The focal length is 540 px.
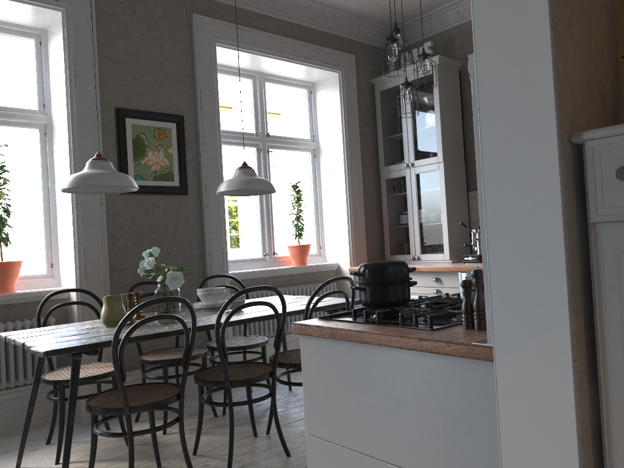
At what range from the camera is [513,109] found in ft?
3.62

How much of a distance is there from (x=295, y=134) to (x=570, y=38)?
9.06m

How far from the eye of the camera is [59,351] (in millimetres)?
2294

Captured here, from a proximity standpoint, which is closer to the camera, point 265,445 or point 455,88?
point 265,445

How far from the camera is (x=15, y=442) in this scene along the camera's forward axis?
3315 mm

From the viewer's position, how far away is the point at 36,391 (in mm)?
2898

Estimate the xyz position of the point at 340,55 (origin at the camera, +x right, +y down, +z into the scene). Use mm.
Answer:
(55, -1754, 5295)

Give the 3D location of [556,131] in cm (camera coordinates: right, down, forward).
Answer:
(42, -20, 104)

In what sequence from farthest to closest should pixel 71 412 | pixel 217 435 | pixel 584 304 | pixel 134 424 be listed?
pixel 134 424 > pixel 217 435 > pixel 71 412 > pixel 584 304

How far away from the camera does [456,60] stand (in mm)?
5077

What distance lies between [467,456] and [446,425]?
0.27ft

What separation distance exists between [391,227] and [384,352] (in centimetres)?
403

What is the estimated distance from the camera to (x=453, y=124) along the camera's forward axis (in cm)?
507

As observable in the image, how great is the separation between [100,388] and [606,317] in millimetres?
3195

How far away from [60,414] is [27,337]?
55 cm

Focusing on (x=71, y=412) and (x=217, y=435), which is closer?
(x=71, y=412)

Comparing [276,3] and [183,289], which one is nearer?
[183,289]

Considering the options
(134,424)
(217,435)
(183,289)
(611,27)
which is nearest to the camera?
(611,27)

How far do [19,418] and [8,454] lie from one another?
459 mm

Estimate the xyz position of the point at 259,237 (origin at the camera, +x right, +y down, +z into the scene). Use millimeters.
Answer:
(-713, 32, 5102)

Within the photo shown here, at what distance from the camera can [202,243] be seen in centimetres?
423

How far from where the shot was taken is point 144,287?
12.8 ft

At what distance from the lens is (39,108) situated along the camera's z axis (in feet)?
12.7
